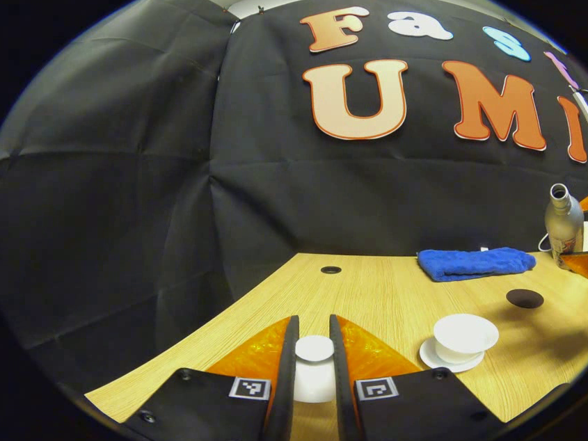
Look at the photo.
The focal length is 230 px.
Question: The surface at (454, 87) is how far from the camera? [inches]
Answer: 16

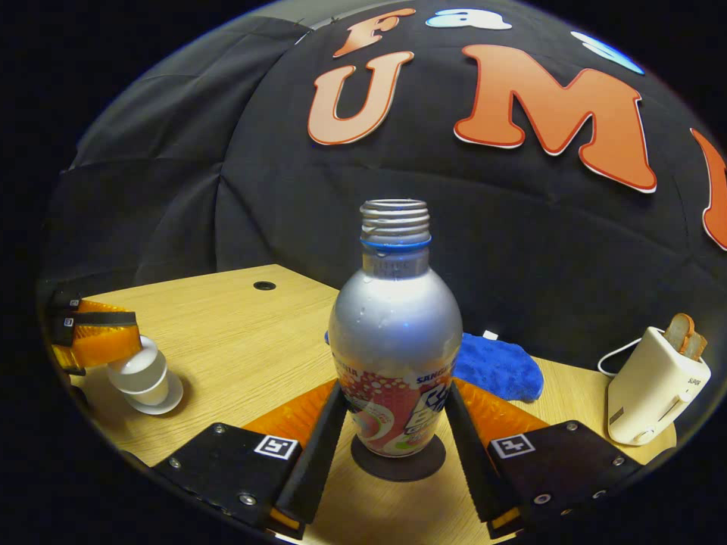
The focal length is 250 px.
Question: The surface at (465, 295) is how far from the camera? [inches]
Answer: 17

